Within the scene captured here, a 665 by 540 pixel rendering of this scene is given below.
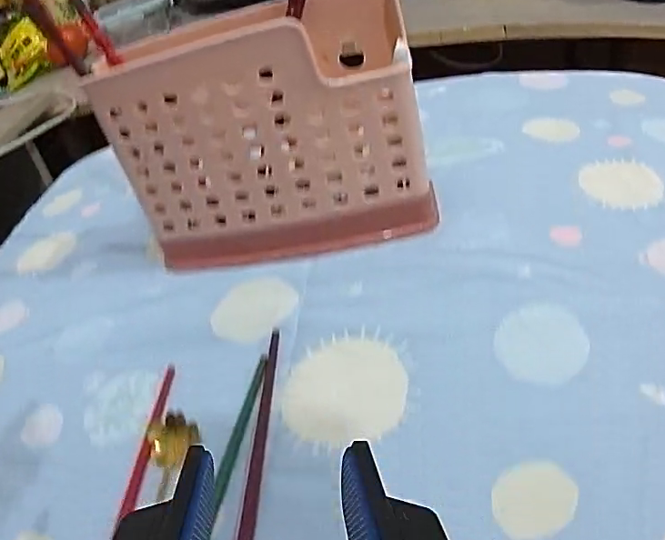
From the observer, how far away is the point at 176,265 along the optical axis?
0.38 metres

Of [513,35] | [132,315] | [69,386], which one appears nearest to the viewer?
[69,386]

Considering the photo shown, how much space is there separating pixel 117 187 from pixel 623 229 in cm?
43.1

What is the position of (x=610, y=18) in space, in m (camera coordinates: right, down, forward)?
(0.330, -0.299, 0.557)

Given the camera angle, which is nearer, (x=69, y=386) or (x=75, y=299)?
(x=69, y=386)

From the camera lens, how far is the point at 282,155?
0.31 meters

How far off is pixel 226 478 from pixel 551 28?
565mm

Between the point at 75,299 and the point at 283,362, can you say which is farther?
the point at 75,299

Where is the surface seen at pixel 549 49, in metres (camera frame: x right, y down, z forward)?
(0.263, -0.267, 0.607)

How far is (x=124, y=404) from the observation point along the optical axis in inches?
11.24

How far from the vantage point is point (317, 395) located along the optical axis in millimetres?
264

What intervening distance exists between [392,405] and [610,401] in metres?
0.10

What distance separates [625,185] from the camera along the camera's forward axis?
342 mm

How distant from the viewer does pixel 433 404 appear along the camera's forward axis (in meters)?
0.24

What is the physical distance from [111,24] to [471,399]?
79.6 centimetres

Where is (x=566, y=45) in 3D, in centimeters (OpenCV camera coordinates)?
(28.0, -27.0, 59.3)

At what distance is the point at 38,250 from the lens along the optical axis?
453 mm

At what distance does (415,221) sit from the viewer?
13.58 inches

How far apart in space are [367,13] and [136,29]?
618 mm

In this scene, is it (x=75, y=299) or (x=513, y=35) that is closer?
(x=75, y=299)

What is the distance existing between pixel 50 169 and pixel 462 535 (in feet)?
2.52

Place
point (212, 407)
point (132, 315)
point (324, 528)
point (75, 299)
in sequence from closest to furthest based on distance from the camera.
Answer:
point (324, 528)
point (212, 407)
point (132, 315)
point (75, 299)

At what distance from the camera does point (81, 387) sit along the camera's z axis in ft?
0.99
